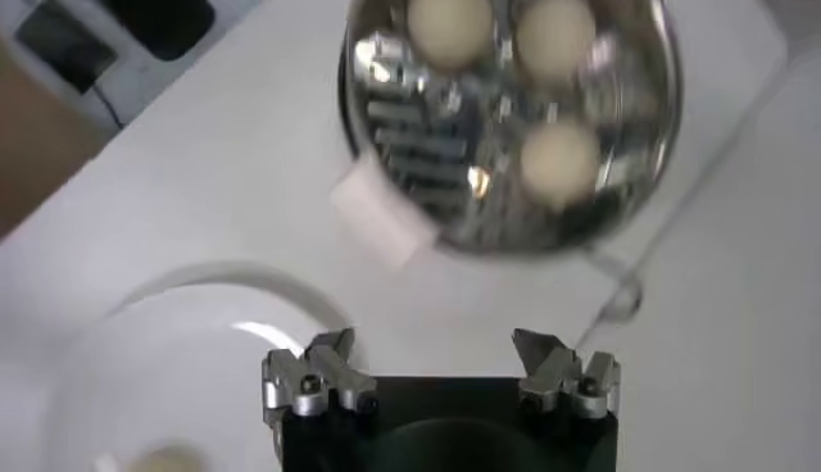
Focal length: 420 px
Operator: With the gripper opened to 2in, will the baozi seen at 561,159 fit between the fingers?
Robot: no
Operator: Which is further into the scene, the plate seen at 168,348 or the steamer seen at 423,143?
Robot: the plate
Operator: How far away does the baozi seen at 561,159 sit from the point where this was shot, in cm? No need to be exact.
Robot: around 37cm
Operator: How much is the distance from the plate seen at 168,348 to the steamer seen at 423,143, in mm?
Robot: around 353mm
